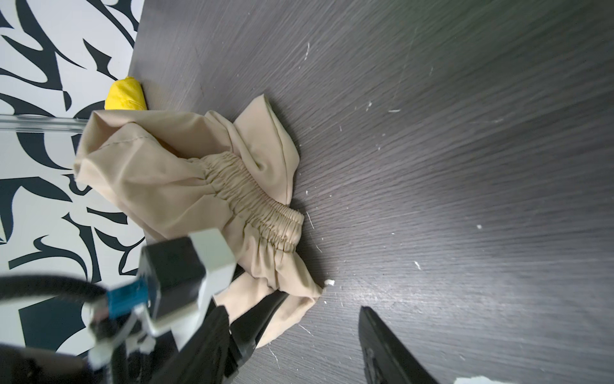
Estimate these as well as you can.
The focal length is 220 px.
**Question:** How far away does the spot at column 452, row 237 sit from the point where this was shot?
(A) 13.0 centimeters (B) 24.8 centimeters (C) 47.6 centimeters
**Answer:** A

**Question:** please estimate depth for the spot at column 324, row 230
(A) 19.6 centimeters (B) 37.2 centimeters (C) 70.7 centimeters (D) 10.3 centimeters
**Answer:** A

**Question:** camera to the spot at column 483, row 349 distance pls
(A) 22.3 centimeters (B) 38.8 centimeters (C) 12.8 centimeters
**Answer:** C

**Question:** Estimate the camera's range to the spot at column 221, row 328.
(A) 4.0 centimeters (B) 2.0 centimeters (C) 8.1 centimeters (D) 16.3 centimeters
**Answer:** C

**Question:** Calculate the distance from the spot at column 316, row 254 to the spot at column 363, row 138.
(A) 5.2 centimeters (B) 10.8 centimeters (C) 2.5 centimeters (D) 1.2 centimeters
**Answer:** B

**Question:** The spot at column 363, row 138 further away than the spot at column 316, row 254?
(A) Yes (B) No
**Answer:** B

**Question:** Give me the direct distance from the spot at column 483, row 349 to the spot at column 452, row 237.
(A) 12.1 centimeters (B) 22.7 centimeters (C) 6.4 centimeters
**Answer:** C

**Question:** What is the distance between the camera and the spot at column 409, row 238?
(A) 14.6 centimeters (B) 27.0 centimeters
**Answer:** A

